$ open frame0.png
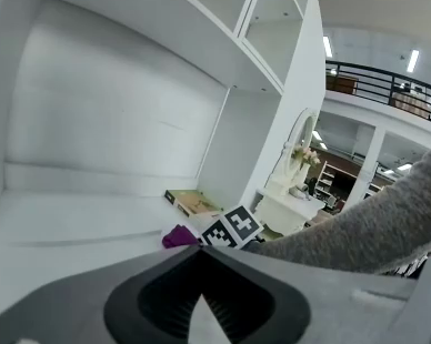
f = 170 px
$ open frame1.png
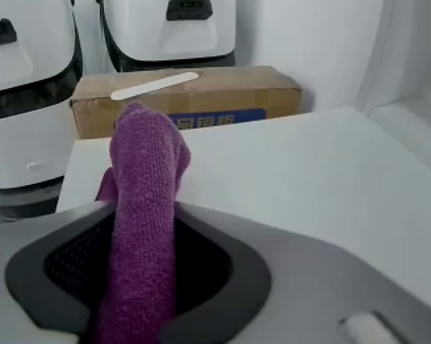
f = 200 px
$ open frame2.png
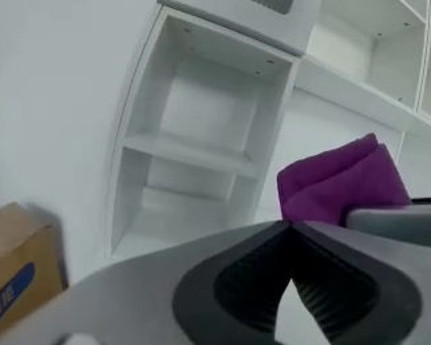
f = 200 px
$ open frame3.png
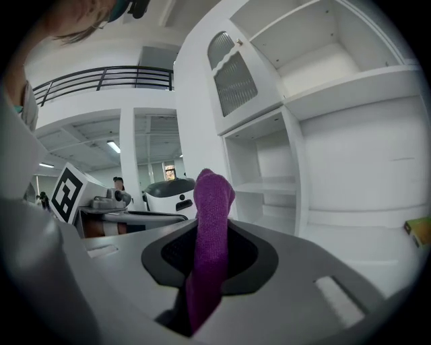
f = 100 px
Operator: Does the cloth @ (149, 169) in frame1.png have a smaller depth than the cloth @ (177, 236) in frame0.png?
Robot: yes
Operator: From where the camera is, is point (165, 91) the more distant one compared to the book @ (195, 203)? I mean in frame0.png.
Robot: no
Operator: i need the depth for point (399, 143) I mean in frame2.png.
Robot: 64.3 centimetres
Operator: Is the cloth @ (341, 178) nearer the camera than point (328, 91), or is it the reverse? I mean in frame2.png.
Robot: the cloth @ (341, 178)
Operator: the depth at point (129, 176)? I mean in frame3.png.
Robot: 120.9 centimetres
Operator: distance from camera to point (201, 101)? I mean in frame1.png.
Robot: 44.3 centimetres
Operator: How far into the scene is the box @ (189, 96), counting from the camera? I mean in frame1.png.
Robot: 42.5 centimetres
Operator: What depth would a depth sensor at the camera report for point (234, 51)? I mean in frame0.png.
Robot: 34.6 centimetres
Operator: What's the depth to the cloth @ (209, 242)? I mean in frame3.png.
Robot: 7.0 centimetres
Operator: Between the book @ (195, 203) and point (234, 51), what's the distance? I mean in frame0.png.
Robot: 51.2 centimetres
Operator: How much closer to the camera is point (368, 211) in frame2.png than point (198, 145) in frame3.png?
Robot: 106.1 centimetres
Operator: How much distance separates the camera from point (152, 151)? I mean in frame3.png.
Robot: 379.0 centimetres
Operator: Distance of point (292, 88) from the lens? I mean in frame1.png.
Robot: 52.1 centimetres
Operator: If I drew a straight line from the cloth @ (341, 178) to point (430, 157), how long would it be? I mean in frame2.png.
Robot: 81.8 centimetres
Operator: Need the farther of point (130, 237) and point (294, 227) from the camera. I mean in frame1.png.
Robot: point (294, 227)
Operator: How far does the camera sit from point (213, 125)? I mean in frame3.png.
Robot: 88.1 centimetres
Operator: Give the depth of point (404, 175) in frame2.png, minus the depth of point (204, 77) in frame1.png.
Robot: 13.7 centimetres
